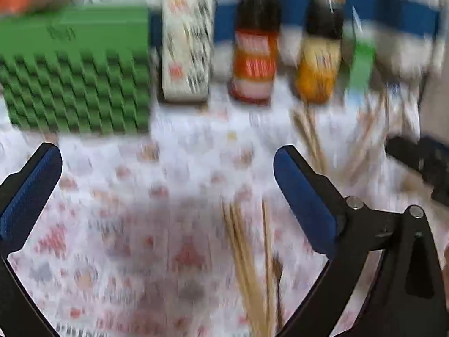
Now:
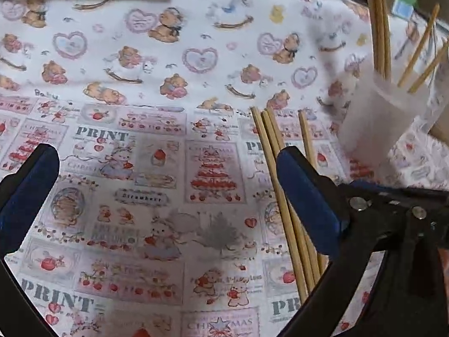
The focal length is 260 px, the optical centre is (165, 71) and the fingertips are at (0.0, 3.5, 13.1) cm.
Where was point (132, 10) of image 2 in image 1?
[123, 143]
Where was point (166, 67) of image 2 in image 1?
[151, 179]
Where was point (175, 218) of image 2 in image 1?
[161, 283]
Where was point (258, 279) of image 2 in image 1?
[220, 320]
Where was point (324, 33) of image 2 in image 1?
[275, 141]
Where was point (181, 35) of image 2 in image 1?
[159, 157]
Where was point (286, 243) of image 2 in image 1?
[241, 295]
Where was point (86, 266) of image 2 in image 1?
[100, 313]
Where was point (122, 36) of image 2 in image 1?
[117, 160]
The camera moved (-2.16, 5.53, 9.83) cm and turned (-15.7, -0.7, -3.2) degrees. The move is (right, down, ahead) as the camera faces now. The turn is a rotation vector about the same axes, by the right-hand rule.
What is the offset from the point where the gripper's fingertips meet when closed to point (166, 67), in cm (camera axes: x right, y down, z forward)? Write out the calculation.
Match in image 1: (151, 179)
Lens distortion: too large to triangulate
Estimated depth ≈ 27.0 cm
Right of the camera = (x − centre x) × depth / focal length = (166 − 165) × 27.0 / 260 = 0.1 cm
Down from the camera = (y − centre y) × depth / focal length = (67 − 71) × 27.0 / 260 = -0.4 cm
From the fingertips = (right, down, depth) − fingertips = (0.1, -0.4, 27.0) − (0.0, 3.5, 13.1) = (0.1, -3.9, 13.9) cm
Would closing now pinch that exact spot? no
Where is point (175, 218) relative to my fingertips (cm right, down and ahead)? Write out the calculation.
Match in image 1: (161, 283)
Lens distortion: too large to triangulate
Estimated depth ≈ 18.1 cm
Right of the camera ≈ 0.8 cm
Down from the camera ≈ 11.5 cm
From the fingertips = (right, down, depth) − fingertips = (0.8, 11.5, 18.1) − (0.0, 3.5, 13.1) = (0.8, 8.0, 5.0) cm
Would closing now pinch that exact spot? no
